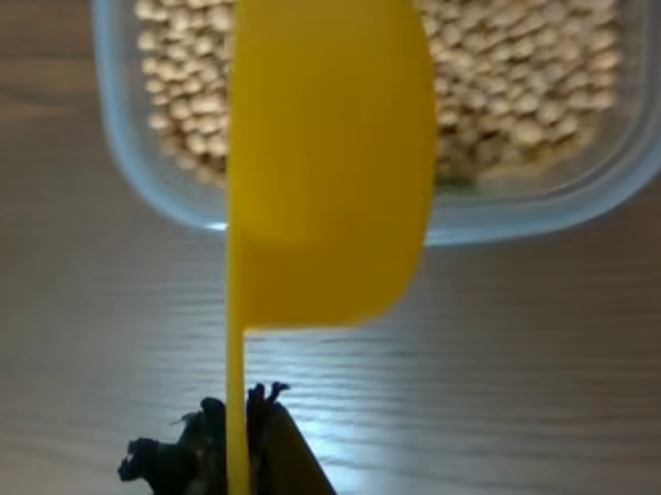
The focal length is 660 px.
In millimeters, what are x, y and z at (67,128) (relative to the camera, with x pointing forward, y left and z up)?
(276, 117, 53)

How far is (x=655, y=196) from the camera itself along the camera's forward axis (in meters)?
0.25

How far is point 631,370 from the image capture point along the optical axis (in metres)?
0.27

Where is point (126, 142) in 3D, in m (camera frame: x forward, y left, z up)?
(0.198, 0.064, 0.033)

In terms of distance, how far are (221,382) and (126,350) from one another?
1.88 inches

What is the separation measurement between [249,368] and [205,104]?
0.427ft

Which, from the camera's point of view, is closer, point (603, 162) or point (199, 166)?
point (603, 162)

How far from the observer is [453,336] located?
0.897 ft

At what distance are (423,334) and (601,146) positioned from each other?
110mm

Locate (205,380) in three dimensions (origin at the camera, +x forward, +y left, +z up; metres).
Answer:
(0.296, 0.058, -0.061)

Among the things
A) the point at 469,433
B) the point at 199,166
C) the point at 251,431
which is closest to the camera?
the point at 251,431

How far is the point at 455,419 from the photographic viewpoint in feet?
0.93

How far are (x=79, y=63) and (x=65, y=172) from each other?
4.9 cm

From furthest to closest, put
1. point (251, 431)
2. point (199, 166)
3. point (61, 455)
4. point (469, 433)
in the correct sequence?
point (61, 455) → point (469, 433) → point (199, 166) → point (251, 431)

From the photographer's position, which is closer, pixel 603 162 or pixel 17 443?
pixel 603 162

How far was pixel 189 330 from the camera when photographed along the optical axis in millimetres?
291

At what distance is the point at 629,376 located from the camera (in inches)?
10.53

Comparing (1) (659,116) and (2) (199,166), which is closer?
(1) (659,116)

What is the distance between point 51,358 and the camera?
30.6cm

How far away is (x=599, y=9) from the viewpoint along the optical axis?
0.20m

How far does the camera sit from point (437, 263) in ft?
0.88

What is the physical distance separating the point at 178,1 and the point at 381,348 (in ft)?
0.52

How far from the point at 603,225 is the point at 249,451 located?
208 mm
